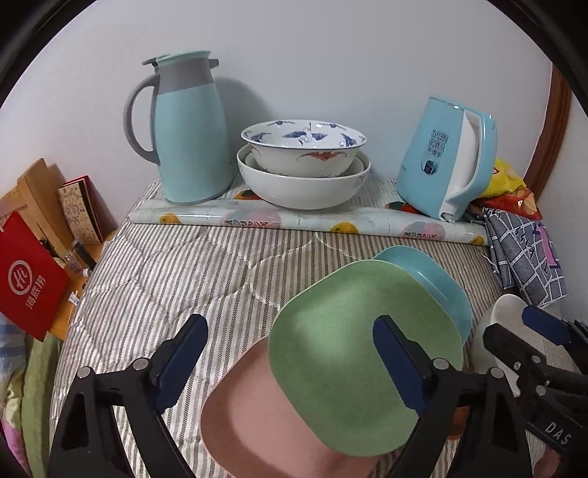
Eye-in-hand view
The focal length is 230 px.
Query: How far into the scene is the pink plate at 257,416, counting from the camera?
Result: Somewhere near 154 millimeters.
Query: Let me know the depth of the larger white bowl at 301,188.
Result: 249 millimeters, roughly.
Query: What depth would a depth sensor at the camera report for point 355,292?
Result: Roughly 187 millimeters from the viewpoint.
Query: Depth to the teal plate at 430,279, please.
Result: 235 millimeters or so.
Query: Which lies at a shorter distance from the camera: the teal jug at 187,136 or the green plate at 349,349?
Result: That would be the green plate.
